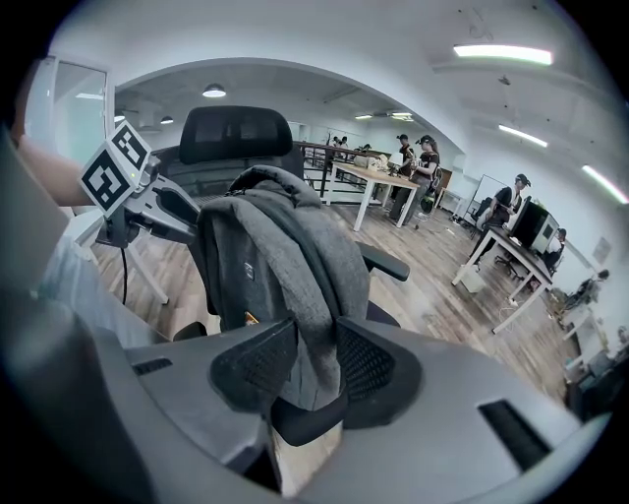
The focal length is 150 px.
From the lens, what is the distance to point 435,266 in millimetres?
1645

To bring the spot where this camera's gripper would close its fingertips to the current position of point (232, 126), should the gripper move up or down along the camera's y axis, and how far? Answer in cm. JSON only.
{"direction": "up", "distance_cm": 41.7}

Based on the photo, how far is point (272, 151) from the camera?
45.7cm

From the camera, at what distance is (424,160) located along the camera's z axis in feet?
6.22

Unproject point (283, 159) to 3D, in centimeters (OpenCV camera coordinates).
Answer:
(-12.7, -32.8, 50.6)

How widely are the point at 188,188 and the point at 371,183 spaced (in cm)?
172.9

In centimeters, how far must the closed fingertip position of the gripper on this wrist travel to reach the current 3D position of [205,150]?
50.8

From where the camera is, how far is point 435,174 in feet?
6.34

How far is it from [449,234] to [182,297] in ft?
14.54

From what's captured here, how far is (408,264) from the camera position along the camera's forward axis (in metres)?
1.59

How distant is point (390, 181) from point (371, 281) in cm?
127.6

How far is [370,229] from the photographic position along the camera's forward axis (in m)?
2.14

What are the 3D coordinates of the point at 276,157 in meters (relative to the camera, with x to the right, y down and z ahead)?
(-0.150, -0.329, 0.492)

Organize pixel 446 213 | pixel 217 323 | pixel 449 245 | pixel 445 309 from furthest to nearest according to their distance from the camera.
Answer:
pixel 446 213
pixel 449 245
pixel 445 309
pixel 217 323

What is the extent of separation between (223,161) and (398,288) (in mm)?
1532

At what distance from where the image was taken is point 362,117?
5.07 meters

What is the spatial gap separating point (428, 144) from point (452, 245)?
1.88 m

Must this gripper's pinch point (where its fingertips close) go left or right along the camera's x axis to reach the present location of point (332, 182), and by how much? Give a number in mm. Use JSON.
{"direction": "right", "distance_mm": 281}

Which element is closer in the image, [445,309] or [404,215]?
[445,309]

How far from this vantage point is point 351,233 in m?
1.97

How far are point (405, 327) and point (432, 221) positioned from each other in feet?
10.87

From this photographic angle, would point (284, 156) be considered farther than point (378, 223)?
No

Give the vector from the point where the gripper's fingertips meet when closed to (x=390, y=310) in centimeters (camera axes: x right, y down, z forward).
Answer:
(60.0, 46.2, 96.7)

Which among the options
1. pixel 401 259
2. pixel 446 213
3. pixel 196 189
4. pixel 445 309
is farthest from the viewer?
pixel 446 213

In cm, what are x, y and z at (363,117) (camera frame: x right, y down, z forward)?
(199.1, -560.6, 507.6)

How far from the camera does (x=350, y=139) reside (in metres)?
5.71

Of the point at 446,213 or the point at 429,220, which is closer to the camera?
the point at 429,220
